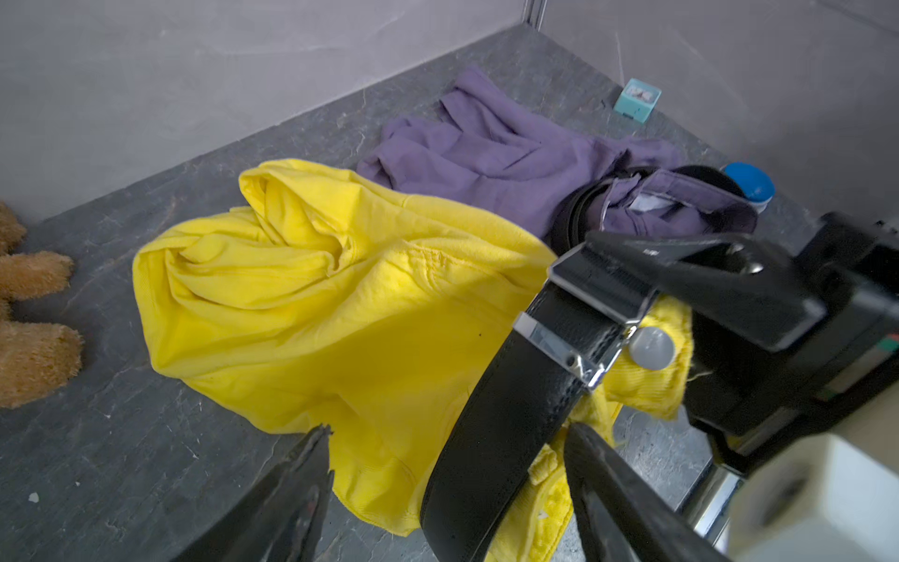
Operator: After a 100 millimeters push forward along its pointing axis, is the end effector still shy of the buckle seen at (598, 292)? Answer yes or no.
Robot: No
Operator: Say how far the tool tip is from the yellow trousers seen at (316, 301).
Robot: I estimate 269 millimeters.
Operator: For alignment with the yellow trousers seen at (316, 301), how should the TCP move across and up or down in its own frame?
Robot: Move the gripper 137 millimeters left and 88 millimeters down.
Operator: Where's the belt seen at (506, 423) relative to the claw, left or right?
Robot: Easy: right.
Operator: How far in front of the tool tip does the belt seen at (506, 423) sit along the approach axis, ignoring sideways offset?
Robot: 26 millimeters.
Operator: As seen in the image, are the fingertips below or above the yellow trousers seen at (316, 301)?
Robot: The fingertips appear below the yellow trousers seen at (316, 301) in the image.
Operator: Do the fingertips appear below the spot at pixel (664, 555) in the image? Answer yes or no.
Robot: No.
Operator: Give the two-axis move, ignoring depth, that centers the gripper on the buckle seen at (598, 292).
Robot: That's 61 millimeters right and 21 millimeters up.
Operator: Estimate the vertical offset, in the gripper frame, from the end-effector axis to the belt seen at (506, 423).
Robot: In the gripper's own frame, the vertical correction needed to align with the belt seen at (506, 423) is 23 millimeters down.
